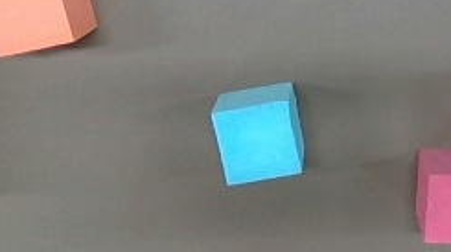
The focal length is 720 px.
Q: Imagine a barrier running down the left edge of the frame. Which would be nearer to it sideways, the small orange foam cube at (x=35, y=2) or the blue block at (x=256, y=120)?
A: the small orange foam cube
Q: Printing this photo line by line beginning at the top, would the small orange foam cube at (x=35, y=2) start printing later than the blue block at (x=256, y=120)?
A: no
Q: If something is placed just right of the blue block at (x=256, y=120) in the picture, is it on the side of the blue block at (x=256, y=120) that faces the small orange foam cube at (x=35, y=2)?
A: no
